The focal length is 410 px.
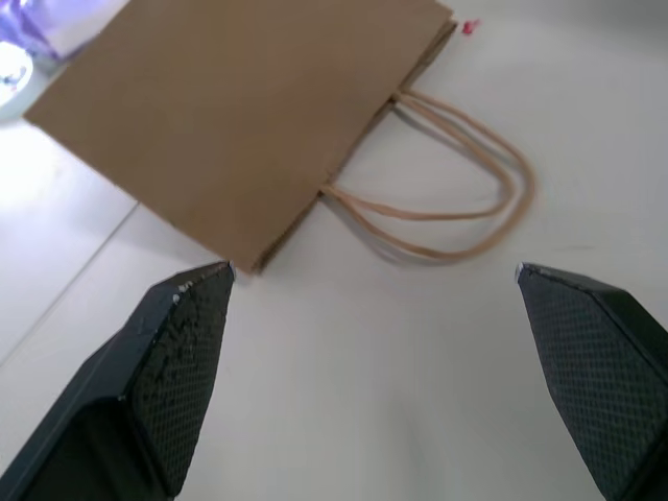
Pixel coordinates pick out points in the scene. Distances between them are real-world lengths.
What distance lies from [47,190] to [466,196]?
1.057 ft

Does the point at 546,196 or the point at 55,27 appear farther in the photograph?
the point at 55,27

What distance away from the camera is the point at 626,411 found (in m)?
0.063

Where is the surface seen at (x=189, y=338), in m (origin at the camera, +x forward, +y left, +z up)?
(0.072, 0.025, -0.015)

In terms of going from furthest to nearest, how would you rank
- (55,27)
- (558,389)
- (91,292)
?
1. (55,27)
2. (91,292)
3. (558,389)

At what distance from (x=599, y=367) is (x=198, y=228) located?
200mm

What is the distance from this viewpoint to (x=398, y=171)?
221mm

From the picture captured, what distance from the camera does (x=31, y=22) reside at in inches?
14.64

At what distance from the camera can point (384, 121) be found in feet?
0.790

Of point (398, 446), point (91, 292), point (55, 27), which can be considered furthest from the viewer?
point (55, 27)

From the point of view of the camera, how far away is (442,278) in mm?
185

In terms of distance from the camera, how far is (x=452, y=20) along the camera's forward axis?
25.4 cm

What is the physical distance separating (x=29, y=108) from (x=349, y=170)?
18.6 centimetres

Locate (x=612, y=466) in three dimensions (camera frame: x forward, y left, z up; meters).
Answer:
(0.066, -0.046, -0.035)

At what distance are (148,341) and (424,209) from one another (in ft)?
0.543

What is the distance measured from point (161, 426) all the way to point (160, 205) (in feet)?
0.619

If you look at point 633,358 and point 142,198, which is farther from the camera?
point 142,198

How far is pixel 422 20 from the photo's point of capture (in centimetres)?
24.6

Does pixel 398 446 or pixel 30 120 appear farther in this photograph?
pixel 30 120

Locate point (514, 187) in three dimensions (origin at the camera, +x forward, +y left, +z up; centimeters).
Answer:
(19.4, -8.6, 3.1)

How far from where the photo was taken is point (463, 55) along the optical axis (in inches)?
9.60

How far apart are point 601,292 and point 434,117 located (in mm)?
175

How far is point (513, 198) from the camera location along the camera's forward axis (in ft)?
0.630
